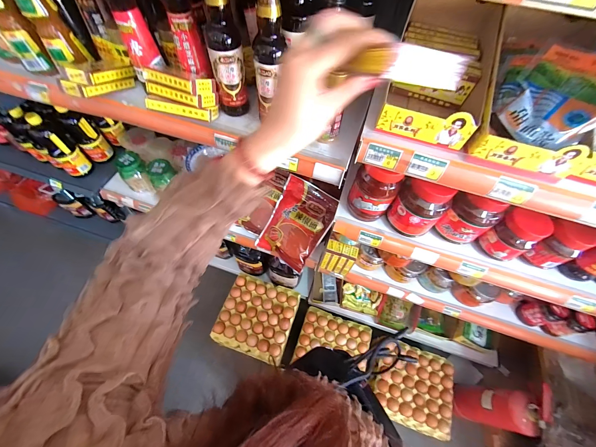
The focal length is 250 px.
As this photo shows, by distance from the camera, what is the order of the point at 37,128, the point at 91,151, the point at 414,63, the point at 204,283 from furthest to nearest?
the point at 204,283
the point at 91,151
the point at 37,128
the point at 414,63

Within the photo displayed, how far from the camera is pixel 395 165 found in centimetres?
40.5

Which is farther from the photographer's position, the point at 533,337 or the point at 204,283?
the point at 204,283

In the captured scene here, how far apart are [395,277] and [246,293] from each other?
62.9cm

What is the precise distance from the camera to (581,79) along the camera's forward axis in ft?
1.084

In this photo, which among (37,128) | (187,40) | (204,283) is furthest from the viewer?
(204,283)

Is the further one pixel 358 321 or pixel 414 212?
pixel 358 321

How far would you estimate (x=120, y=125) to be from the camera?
1.039 metres

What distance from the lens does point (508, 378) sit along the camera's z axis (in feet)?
3.853

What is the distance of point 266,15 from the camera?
1.161 ft

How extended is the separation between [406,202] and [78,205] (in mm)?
1662

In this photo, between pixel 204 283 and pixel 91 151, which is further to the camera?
pixel 204 283

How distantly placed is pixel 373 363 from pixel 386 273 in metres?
0.473

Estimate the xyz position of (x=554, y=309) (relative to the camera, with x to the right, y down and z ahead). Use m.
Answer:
(0.744, 0.249, 0.734)

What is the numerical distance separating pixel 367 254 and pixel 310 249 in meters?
0.186

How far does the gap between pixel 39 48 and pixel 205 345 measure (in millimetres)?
1386

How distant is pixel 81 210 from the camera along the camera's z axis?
4.587 feet

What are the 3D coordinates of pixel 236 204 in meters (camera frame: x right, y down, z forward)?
(-0.064, -0.020, 0.262)

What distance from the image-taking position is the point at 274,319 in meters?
1.070

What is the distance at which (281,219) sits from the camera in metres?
0.846

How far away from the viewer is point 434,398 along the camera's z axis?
101.8cm

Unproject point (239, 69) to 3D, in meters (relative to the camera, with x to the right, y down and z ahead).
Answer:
(-0.103, -0.272, 0.446)

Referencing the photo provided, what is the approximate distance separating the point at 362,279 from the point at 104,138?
1.142m
